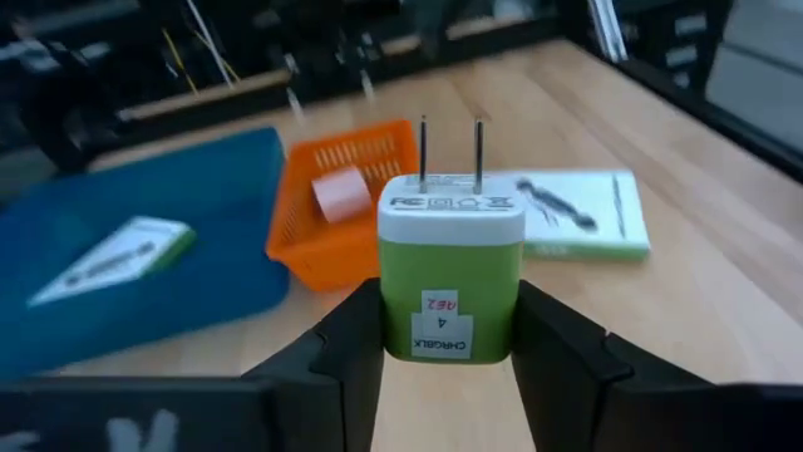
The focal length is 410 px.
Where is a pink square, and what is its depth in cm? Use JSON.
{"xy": [338, 195], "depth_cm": 35.1}
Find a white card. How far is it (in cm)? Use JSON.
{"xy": [113, 255], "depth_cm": 36.4}
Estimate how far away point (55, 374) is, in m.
0.298
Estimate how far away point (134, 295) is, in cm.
26.7
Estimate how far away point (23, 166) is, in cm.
271.1
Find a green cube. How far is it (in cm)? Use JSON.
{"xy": [449, 270], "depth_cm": 8.6}
